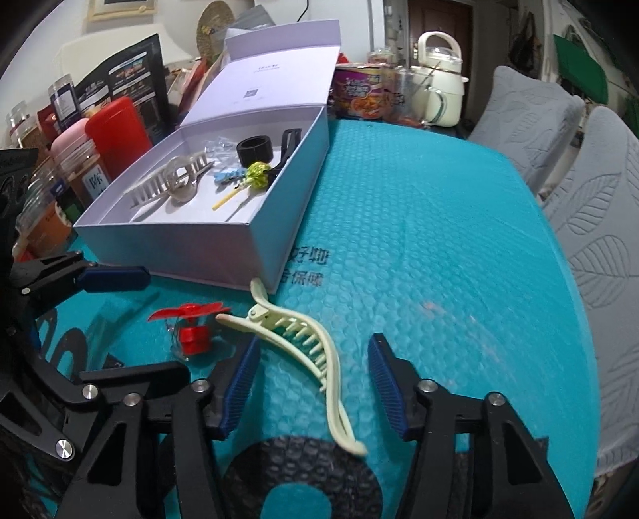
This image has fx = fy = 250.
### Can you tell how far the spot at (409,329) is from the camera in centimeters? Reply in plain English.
The picture puts the spot at (409,329) at a depth of 13.3 cm.

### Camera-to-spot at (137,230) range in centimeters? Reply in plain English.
The camera depth at the spot at (137,230) is 13.5 cm.

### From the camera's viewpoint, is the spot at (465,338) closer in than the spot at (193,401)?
Nope

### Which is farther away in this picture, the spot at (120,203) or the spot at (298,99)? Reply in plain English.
Seen from the camera, of the spot at (120,203) and the spot at (298,99) the further one is the spot at (298,99).

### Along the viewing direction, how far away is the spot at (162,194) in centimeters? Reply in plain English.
The picture puts the spot at (162,194) at a depth of 24.1 cm.

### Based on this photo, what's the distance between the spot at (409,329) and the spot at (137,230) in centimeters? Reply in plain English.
The real-world distance between the spot at (409,329) and the spot at (137,230) is approximately 18.7 cm.

